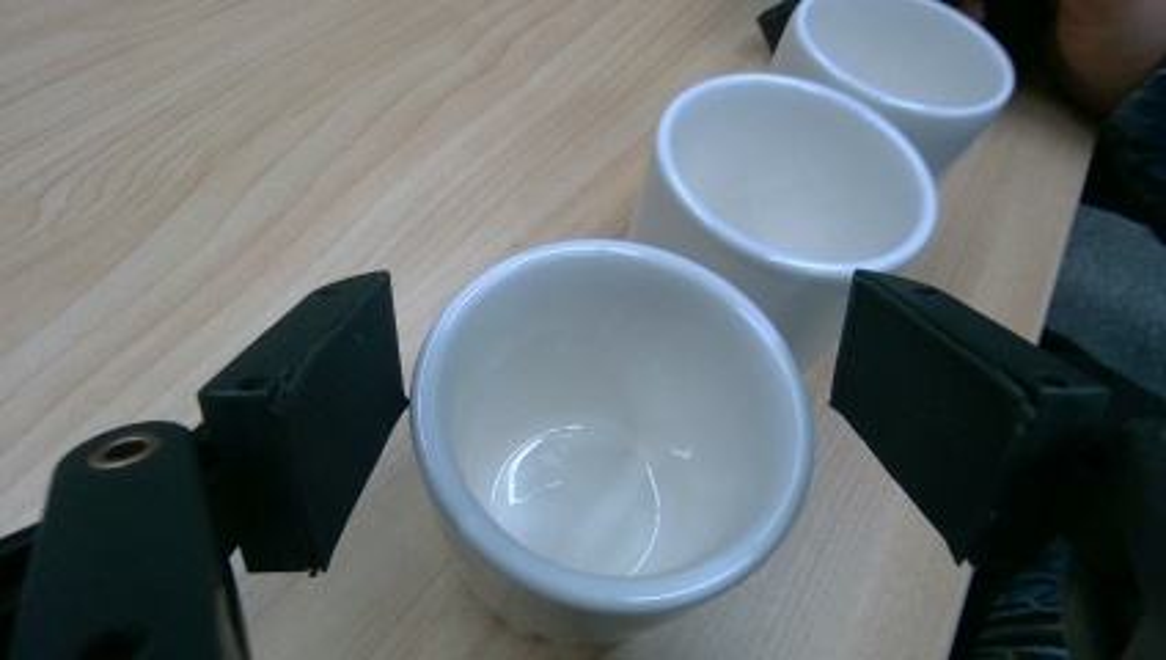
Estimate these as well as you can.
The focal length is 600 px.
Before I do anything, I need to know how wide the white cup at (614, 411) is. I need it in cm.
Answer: 5.9
